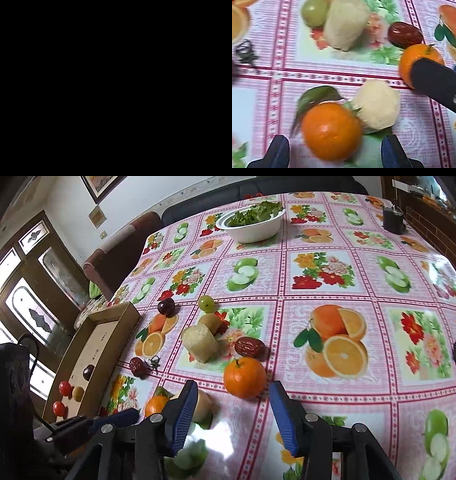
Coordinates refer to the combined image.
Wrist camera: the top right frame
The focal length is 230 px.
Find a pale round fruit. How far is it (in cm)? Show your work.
Location: (376, 108)
Opposite edges: (357, 91), (397, 120)
Size in pixels = √((397 − 357)² + (120 − 91)²) = 49 px
True size ≈ 2.9 cm
Depth = focal length × true size ÷ size in pixels = 230 × 2.9 ÷ 49 = 13.6 cm
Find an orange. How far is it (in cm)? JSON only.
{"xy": [331, 131], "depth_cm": 11.5}
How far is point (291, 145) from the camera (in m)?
0.135
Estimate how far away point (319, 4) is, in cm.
16.8
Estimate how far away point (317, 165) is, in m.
0.133
